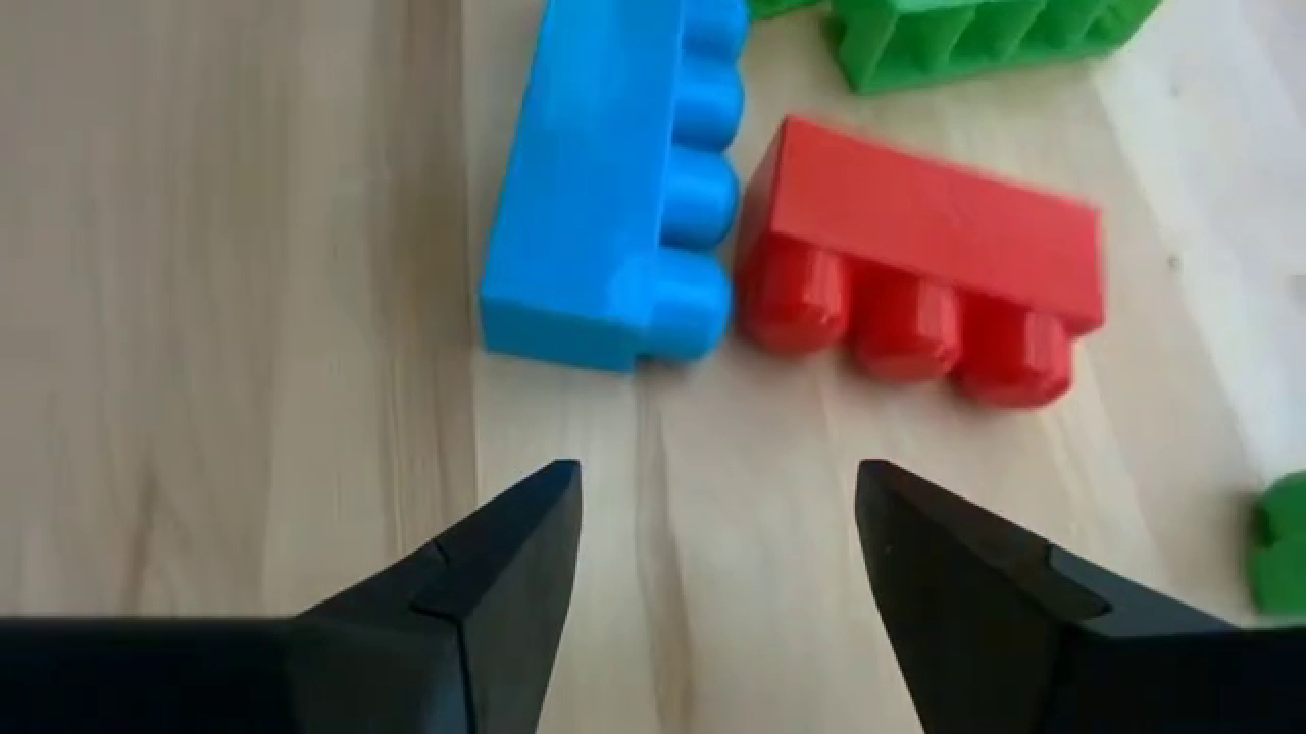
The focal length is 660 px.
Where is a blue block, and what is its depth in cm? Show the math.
Location: (603, 184)
Edges: (507, 172), (737, 190)
Span in the image = sqrt((737 - 507)^2 + (190 - 172)^2) = 231 px
Actual span: about 5.8 cm
Distance from the camera = focal length * actual span / span in the image = 660 * 5.8 / 231 = 16.6 cm
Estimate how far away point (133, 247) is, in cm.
16.8
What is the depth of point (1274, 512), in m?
0.189
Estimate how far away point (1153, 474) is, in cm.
19.7
